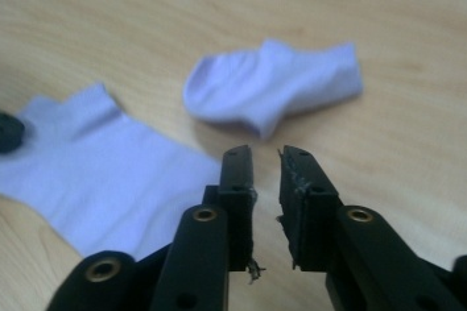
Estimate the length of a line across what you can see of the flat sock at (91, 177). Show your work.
Actual size ~ 8.3 cm
Edge pixels: (56, 230), (131, 117)
Apparent size = sqrt((131 - 56)**2 + (230 - 117)**2) = 136 px
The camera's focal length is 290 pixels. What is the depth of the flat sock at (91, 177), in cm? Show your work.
Depth = focal length * actual size / apparent size = 290 * 8.3 / 136 = 17.7 cm
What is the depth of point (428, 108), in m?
0.19
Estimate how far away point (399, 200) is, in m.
0.16
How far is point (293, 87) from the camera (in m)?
0.16
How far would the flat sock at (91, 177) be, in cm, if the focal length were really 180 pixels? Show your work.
Depth = focal length * actual size / apparent size = 180 * 8.3 / 136 = 11.0 cm
